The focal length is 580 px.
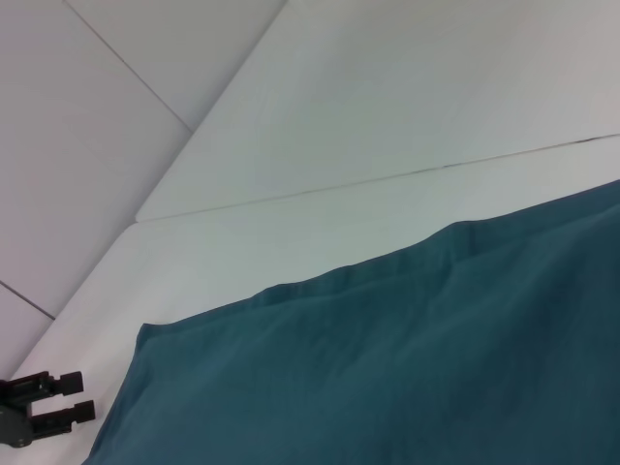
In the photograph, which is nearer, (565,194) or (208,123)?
(565,194)

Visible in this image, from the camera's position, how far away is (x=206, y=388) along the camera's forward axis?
0.490 metres

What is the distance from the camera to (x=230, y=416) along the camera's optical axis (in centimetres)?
43.3

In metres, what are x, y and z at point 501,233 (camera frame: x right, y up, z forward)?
(0.124, 0.001, 0.394)

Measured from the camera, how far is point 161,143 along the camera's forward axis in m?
1.004

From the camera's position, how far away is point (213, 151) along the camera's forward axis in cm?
89.2

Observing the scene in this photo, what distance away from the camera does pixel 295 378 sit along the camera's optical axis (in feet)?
1.382

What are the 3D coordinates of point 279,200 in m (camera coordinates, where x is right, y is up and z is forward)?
(-0.040, 0.039, 0.645)

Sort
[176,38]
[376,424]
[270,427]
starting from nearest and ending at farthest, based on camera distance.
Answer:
[376,424], [270,427], [176,38]

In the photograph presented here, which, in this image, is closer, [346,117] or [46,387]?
[46,387]

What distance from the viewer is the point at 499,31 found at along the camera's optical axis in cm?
58.4

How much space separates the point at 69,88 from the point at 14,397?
533 millimetres

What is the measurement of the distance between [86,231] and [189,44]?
394 mm

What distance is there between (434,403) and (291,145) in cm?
44.8

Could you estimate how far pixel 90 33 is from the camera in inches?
37.20

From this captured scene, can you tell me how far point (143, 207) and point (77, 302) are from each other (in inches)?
6.94

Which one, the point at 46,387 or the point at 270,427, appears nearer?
the point at 270,427

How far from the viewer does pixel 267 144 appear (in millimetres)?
774

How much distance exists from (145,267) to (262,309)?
0.316 m

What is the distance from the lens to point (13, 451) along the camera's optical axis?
658mm

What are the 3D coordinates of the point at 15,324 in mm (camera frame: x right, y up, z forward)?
(-419, -124, 828)

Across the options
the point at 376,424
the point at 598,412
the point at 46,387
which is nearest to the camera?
the point at 598,412

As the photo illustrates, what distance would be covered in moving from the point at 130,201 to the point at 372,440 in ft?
2.338
